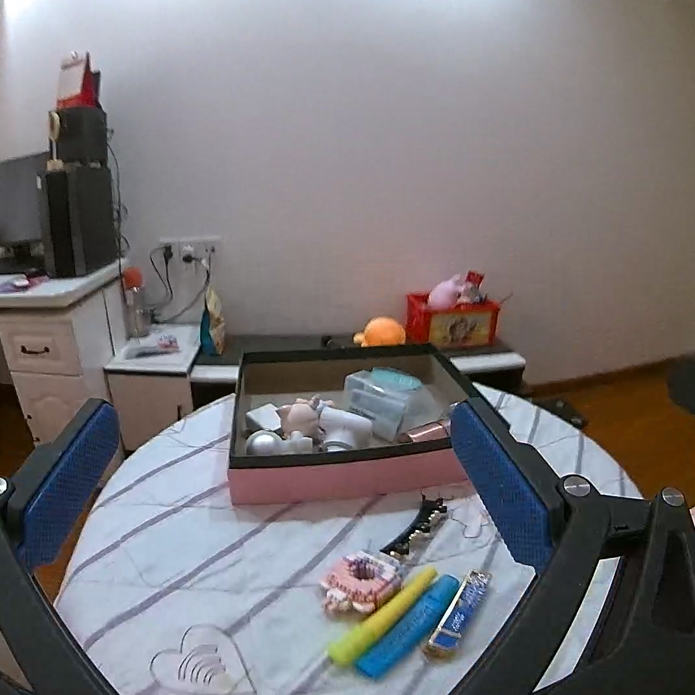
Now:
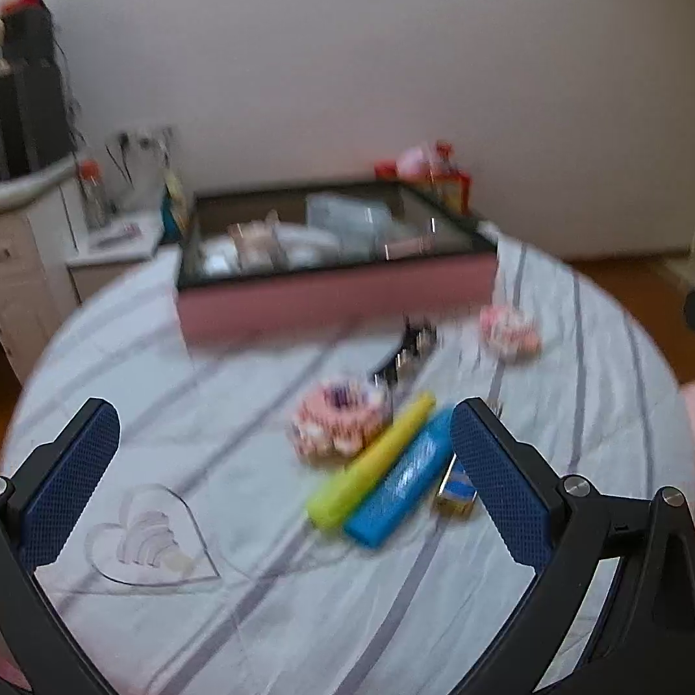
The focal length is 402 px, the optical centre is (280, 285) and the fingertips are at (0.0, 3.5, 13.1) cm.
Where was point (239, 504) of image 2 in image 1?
[275, 643]
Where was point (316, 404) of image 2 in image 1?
[341, 575]
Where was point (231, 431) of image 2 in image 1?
[271, 588]
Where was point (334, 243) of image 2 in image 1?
[366, 426]
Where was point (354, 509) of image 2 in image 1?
[364, 653]
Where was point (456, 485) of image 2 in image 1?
[442, 639]
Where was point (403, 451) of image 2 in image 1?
[406, 611]
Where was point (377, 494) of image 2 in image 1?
[382, 642]
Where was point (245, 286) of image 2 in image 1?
[287, 463]
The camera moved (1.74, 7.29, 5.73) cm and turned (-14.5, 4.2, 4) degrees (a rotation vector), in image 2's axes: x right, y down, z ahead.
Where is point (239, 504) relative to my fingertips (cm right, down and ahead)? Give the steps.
In image 1: (275, 643)
Lens distortion: too large to triangulate
Estimated depth ≈ 18.6 cm
Right of the camera ≈ -2.1 cm
Down from the camera ≈ 11.4 cm
Offset = (right, down, depth) − fingertips = (-2.1, 11.4, 18.6) − (0.0, 3.5, 13.1) = (-2.1, 7.9, 5.5) cm
Between the fingers? no
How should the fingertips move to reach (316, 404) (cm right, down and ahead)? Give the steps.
In image 1: (341, 575)
Lens distortion: too large to triangulate
Estimated depth ≈ 22.4 cm
Right of the camera ≈ 2.1 cm
Down from the camera ≈ 6.8 cm
Offset = (right, down, depth) − fingertips = (2.1, 6.8, 22.4) − (0.0, 3.5, 13.1) = (2.1, 3.3, 9.3) cm
Between the fingers? no
